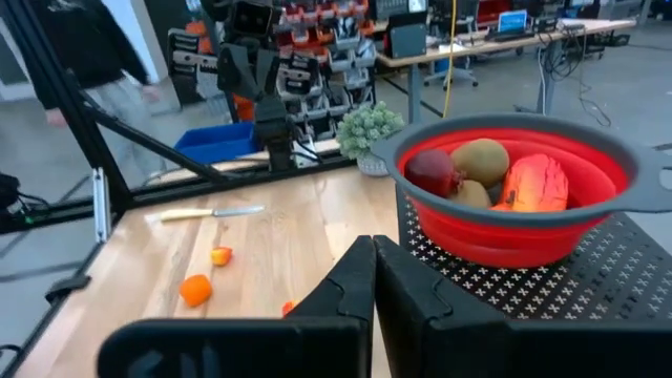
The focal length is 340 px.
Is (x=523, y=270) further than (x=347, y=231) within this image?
No

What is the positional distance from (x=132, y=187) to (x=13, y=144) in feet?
14.111

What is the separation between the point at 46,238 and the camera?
2.317m

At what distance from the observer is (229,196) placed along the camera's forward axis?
0.742 meters

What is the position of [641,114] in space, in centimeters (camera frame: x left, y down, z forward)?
(-249.1, -61.8, 275.7)

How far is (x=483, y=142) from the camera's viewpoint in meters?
0.322

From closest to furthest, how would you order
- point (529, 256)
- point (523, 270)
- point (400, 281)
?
point (400, 281)
point (529, 256)
point (523, 270)

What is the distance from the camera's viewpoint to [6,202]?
2.327 feet

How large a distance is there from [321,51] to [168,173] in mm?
1634

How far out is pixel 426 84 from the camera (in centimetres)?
428.6

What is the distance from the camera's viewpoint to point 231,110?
8.907 feet

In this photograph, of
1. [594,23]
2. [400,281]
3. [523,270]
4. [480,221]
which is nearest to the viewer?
[400,281]

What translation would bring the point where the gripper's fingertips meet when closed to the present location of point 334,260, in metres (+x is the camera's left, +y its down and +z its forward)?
(0.016, 0.091, 0.415)

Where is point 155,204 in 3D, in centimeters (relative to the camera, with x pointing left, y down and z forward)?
(40.6, 3.1, 75.4)

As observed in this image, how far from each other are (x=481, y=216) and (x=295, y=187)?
1.804 feet

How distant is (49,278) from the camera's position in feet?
6.318

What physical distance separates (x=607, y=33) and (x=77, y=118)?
11.272 ft

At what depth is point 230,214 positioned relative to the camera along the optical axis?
2.224ft

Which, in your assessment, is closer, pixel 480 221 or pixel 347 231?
pixel 480 221

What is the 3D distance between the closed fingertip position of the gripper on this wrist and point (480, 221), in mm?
151

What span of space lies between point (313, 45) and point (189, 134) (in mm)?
1131

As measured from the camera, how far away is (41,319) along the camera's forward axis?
49.3cm

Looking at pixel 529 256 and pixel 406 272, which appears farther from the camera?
pixel 529 256

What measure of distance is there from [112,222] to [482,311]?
32.50 inches

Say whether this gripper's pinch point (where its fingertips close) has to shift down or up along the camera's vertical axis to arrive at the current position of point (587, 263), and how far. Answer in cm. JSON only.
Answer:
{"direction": "down", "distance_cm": 4.2}

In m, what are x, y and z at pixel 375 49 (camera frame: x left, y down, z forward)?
(-0.250, -0.929, 2.239)

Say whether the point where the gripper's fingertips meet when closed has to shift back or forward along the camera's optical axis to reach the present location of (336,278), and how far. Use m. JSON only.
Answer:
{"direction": "back", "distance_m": 0.036}
